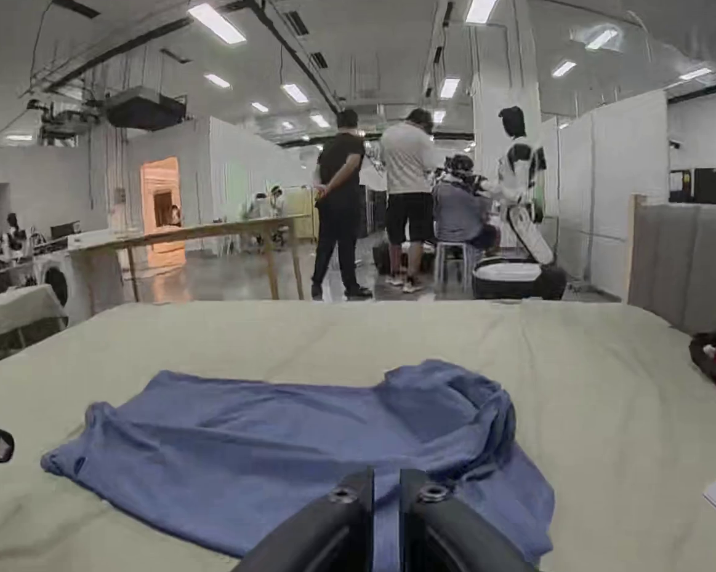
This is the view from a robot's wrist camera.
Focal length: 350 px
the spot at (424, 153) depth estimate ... 2.788 m
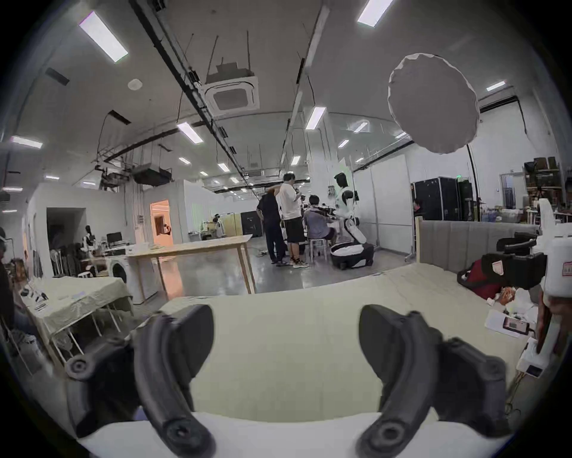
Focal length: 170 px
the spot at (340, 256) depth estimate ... 2.545 m
